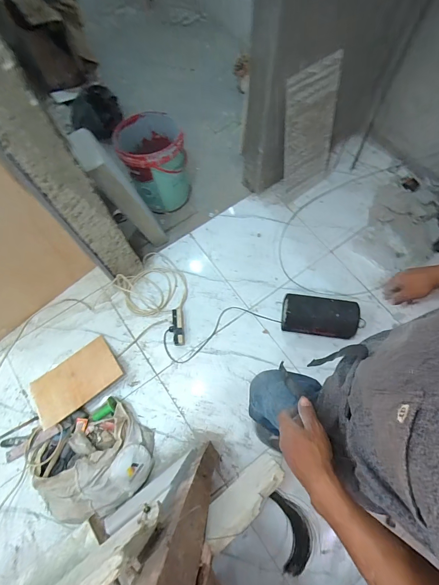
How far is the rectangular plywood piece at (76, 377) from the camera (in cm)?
126.0
